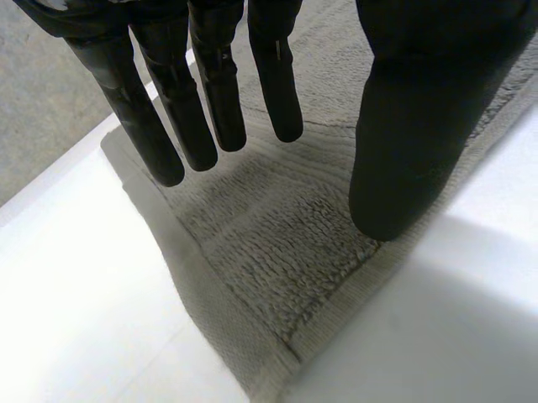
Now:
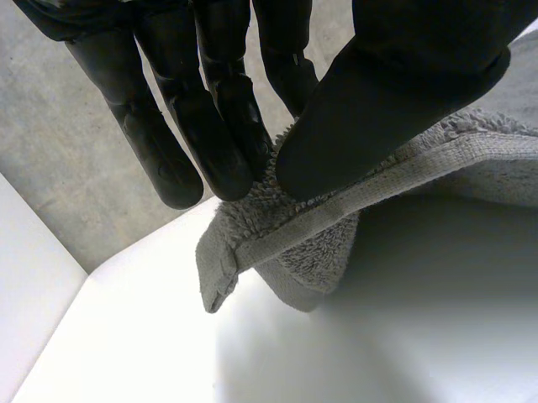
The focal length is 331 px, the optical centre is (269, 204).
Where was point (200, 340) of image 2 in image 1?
[85, 243]
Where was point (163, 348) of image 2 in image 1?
[49, 266]
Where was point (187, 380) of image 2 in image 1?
[77, 275]
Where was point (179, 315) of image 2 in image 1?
[62, 236]
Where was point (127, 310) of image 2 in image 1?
[5, 258]
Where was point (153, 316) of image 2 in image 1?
[35, 249]
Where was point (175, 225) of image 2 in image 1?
[47, 174]
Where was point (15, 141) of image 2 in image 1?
out of view
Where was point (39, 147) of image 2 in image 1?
out of view
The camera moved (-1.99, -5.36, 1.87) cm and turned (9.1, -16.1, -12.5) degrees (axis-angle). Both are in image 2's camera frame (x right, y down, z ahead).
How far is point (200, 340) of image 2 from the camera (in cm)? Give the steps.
Same point in image 1: (85, 243)
Lens distortion: small
With the camera's turn undone = (85, 243) rotated by (-9.1, 16.1, 12.5) degrees = (181, 262)
Parallax in y = 262 - 340 = -78 px
Pixels from centre = 262 - 204 = 58 px
Depth = (focal length × move down - pixels from centre × move ahead) / parallax = (331 × (-5.36) - 58 × 1.87) / (-78) = (-1774.16 - 108.46) / (-78) = -1882.62 / (-78) = 24.1 cm
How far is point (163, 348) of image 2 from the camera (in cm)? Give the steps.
Same point in image 1: (49, 266)
Lens distortion: small
With the camera's turn undone = (49, 266) rotated by (-9.1, 16.1, 12.5) degrees = (148, 275)
Parallax in y = 275 - 348 = -73 px
Pixels from centre = 275 - 204 = 71 px
Depth = (focal length × move down - pixels from centre × move ahead) / parallax = (331 × (-5.36) - 71 × 1.87) / (-73) = (-1774.16 - 132.77) / (-73) = -1906.93 / (-73) = 26.1 cm
